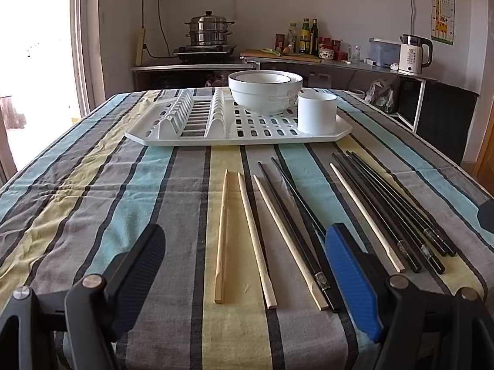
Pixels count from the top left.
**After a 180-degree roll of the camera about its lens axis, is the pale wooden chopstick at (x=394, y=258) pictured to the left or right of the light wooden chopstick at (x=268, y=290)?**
left

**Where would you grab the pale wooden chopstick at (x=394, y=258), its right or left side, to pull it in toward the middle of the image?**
left

